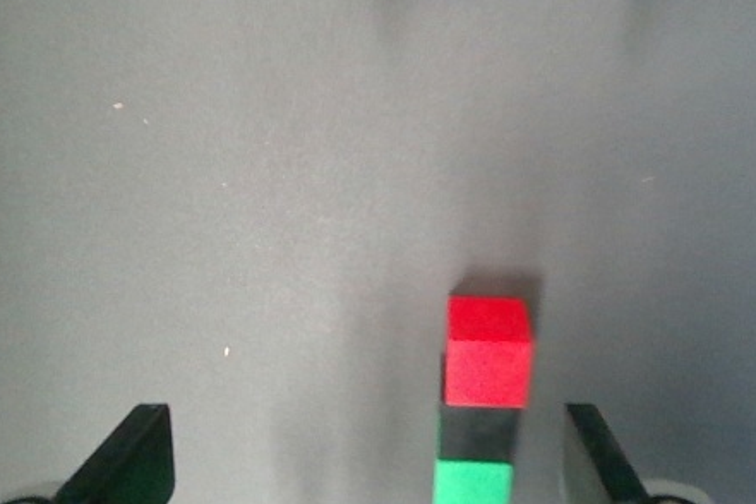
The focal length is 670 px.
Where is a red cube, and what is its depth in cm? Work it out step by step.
Position in the image: (489, 338)
Edge pixels: (487, 405), (491, 298)
Size in pixels = sqrt((491 - 487)^2 + (405 - 298)^2) = 107 px
Real size: about 4.7 cm
Distance from the camera = focal length * real size / size in pixels = 670 * 4.7 / 107 = 29.4 cm
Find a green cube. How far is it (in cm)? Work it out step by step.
Position in the image: (470, 487)
Edge pixels: (434, 488), (509, 492)
Size in pixels = sqrt((509 - 434)^2 + (492 - 488)^2) = 75 px
Real size: about 3.7 cm
Distance from the camera = focal length * real size / size in pixels = 670 * 3.7 / 75 = 33.1 cm
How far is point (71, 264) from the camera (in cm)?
31.5
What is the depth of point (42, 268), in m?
0.316
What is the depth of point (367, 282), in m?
0.309
